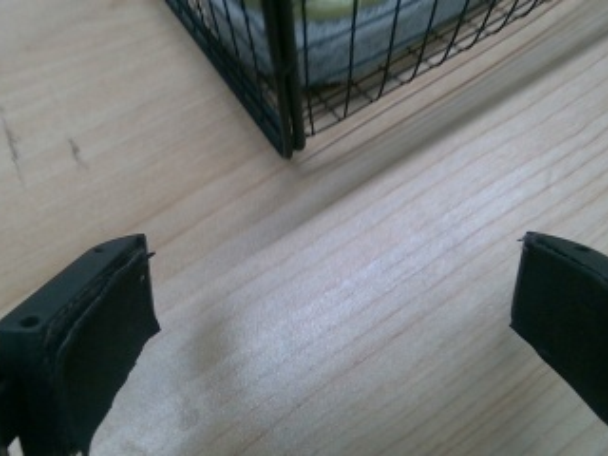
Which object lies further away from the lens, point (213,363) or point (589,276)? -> point (213,363)
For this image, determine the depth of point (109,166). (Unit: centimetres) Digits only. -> 14
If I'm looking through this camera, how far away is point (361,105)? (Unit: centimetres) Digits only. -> 15
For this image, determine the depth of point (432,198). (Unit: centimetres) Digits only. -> 13
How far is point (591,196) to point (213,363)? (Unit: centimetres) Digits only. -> 12
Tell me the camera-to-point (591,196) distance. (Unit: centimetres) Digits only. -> 13
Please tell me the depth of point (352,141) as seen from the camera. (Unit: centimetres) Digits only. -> 14
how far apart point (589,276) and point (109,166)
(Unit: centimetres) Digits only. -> 14
